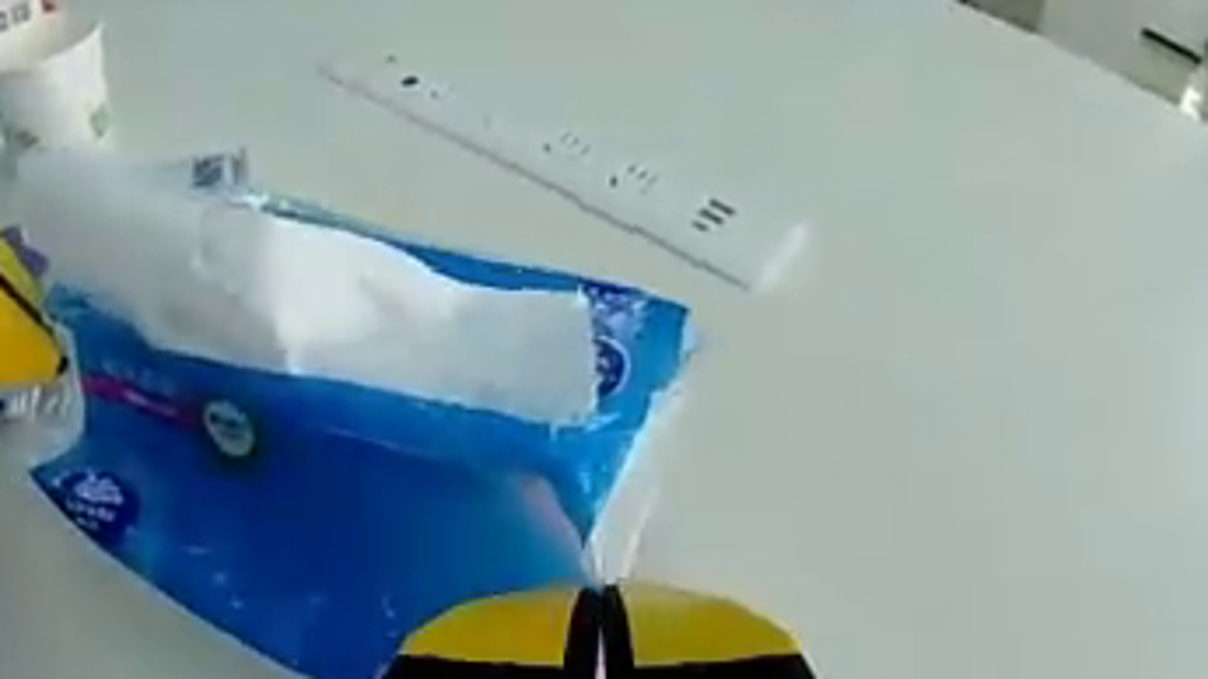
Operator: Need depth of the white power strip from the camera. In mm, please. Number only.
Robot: 336
